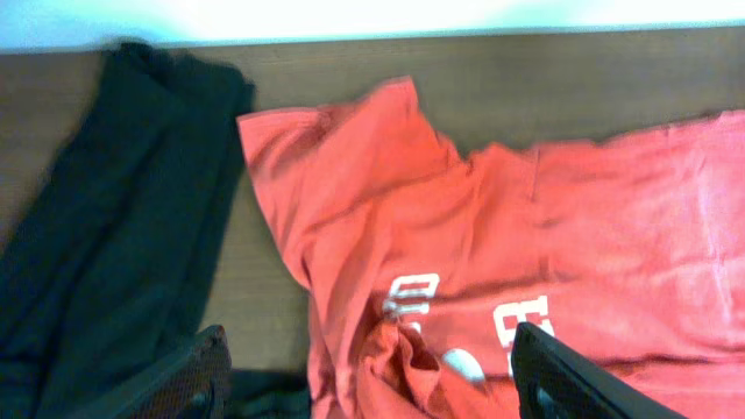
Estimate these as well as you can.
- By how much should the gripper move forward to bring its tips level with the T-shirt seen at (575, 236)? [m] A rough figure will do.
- Looks like 0.24m.
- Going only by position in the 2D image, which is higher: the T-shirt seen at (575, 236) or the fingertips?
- In the 2D image, the T-shirt seen at (575, 236) appears higher than the fingertips.
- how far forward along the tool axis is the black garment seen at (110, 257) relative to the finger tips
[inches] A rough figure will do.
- The black garment seen at (110, 257): 7in.
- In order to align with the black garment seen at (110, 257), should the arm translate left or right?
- Left.
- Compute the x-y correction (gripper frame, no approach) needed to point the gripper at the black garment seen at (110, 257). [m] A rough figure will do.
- Go 0.21m left and 0.09m down.
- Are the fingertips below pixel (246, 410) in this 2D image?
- No.
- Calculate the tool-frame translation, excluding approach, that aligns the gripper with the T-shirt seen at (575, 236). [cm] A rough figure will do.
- It's 19cm right and 11cm down.
